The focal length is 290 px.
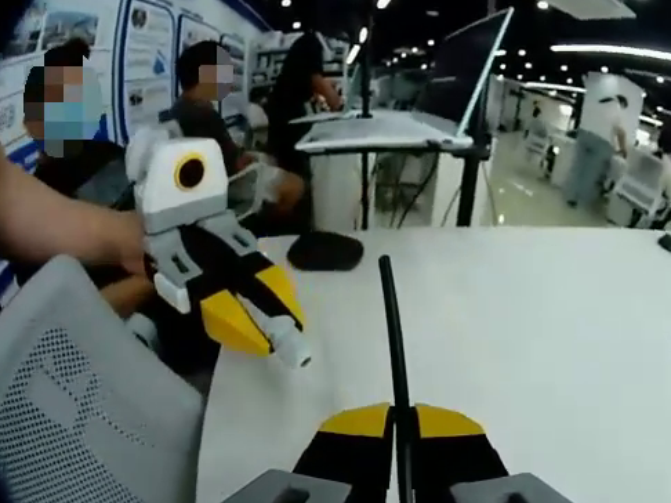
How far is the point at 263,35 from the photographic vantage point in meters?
3.60

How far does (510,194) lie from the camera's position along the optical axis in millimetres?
2793

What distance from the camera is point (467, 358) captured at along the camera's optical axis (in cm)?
23.1

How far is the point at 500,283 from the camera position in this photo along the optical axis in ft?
1.06

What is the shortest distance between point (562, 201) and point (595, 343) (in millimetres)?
3481

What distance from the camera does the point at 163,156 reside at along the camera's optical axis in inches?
6.94

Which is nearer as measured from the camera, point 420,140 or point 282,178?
point 420,140

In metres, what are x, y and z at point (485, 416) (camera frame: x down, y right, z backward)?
(0.128, 0.110, -0.177)

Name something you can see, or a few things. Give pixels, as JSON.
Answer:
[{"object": "cable", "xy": [392, 319]}]

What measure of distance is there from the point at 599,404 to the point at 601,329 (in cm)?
11.7

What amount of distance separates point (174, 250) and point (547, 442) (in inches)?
12.31

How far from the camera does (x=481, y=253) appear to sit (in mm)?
386

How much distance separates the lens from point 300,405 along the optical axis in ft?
0.68

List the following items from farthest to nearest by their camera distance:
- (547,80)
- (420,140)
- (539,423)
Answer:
(547,80) → (420,140) → (539,423)

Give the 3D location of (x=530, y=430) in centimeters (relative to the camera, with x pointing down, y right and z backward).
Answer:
(13.8, 14.3, -15.5)

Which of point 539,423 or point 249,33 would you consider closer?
point 539,423

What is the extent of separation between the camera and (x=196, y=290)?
6.57 inches

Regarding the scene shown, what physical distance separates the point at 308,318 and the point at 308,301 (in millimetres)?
26
